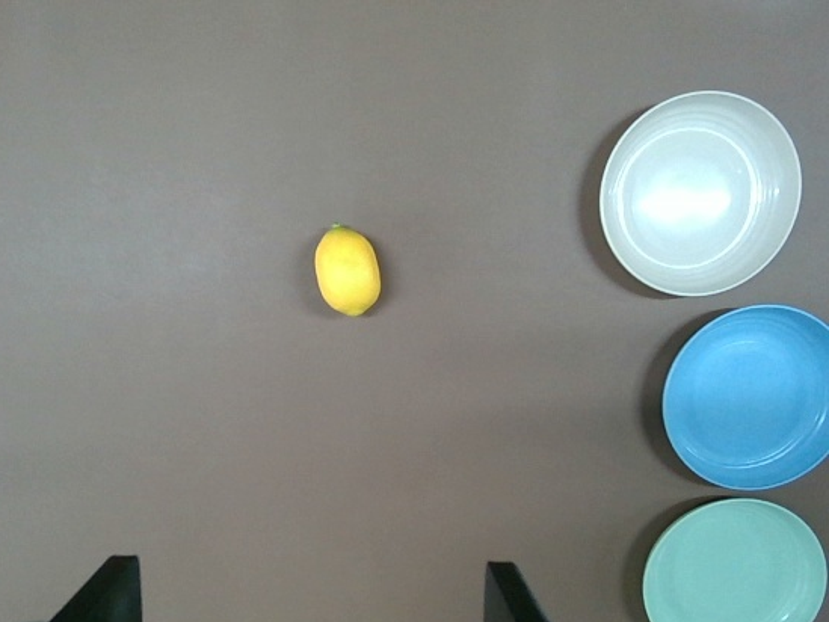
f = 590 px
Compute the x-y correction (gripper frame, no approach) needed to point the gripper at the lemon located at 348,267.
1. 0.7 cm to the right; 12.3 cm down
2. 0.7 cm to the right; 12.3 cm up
2.
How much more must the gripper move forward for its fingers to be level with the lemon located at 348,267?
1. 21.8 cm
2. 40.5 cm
2.
